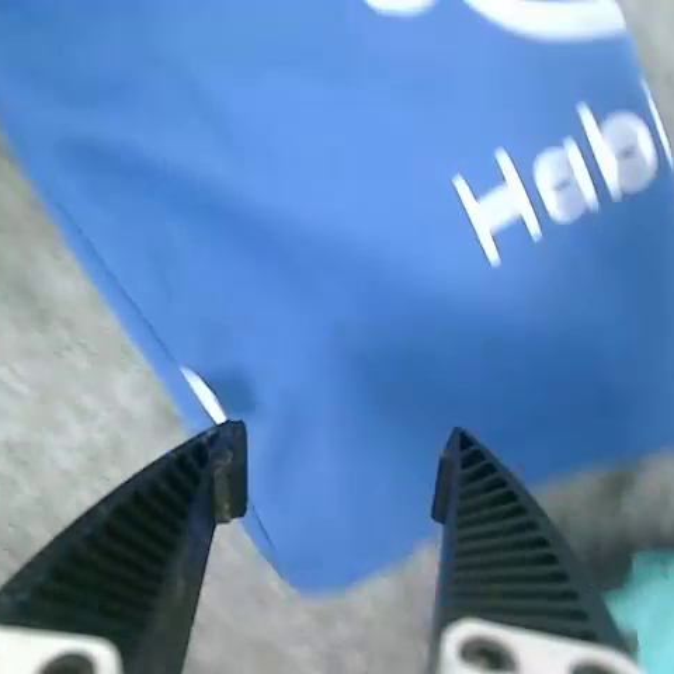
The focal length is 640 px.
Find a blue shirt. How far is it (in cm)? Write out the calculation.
Position in the image: (364, 211)
Endpoints: (109, 304), (649, 91)
Size in the image = √((649 − 109)² + (304 − 91)²) = 580 px
True size ≈ 16.0 cm
Depth = focal length × true size / size in the image = 640 × 16.0 / 580 = 17.7 cm
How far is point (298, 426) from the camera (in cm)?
19.8
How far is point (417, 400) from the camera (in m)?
0.197
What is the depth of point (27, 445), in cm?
19.8
